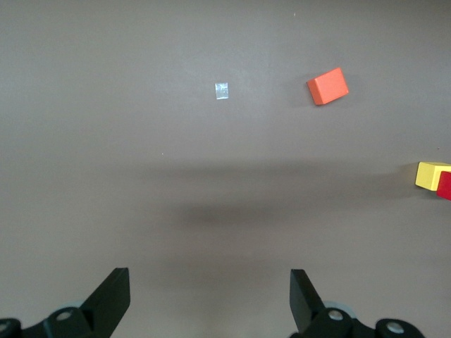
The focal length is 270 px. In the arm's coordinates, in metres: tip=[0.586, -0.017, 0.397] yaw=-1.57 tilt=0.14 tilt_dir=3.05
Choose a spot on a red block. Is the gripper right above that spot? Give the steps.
Red block: pixel (328, 87)
Spot straight below the gripper: (224, 158)
Offset right in the image: about 0.188 m
Offset up in the image: about 0.133 m
Image right, in the arm's axes = (cos(yaw), sin(yaw)) = (cos(-1.57), sin(-1.57)) = (0.001, -1.000)
Image up, in the arm's axes = (-sin(yaw), cos(yaw)) = (1.000, 0.001)
Move = offset right * image right + offset up * image up = 0.188 * (0.001, -1.000) + 0.133 * (1.000, 0.001) = (0.133, -0.188) m
New position = tip + move = (0.586, -0.017) + (0.133, -0.188) = (0.719, -0.205) m
Length of the move = sqrt(0.133^2 + (-0.188)^2) = 0.230 m
Lined up (within 0.02 m)? 0.230 >= 0.02, so no
